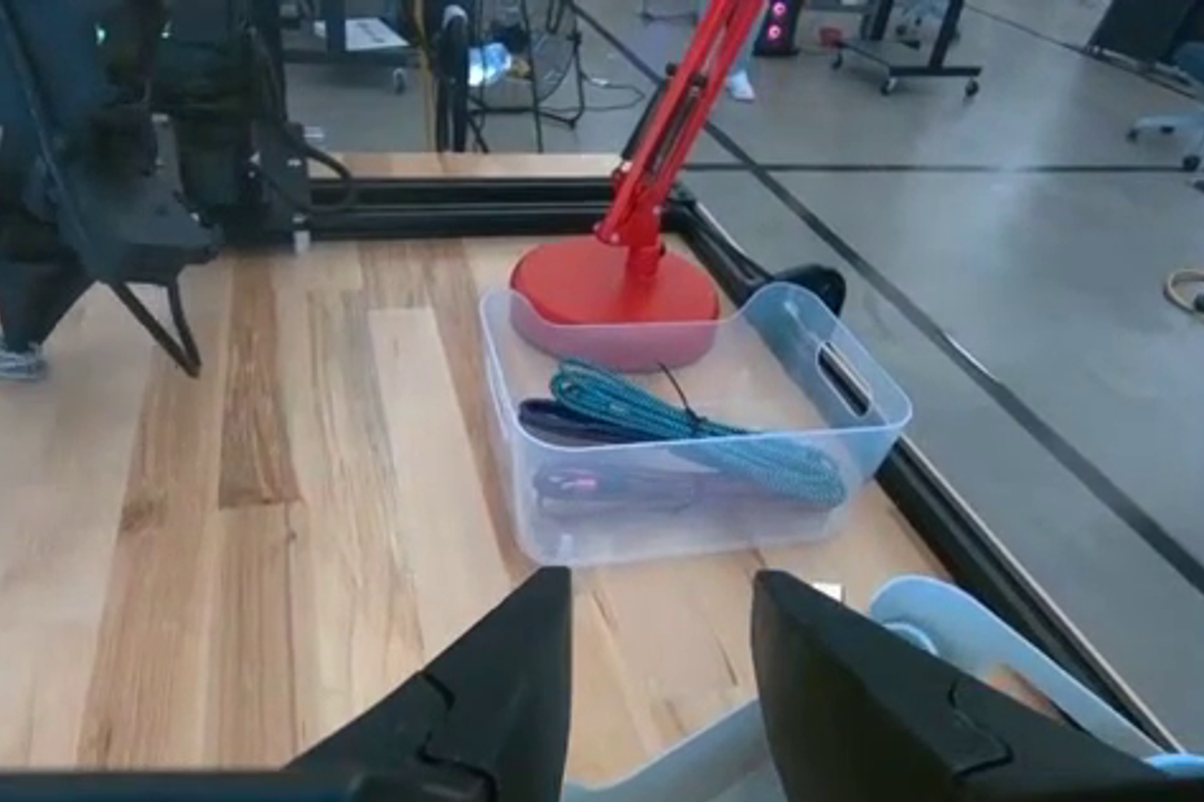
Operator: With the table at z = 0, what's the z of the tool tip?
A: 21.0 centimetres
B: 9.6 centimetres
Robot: A
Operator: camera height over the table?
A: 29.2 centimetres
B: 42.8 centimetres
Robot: A
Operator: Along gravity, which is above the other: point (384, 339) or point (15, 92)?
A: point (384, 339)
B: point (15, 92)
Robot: B
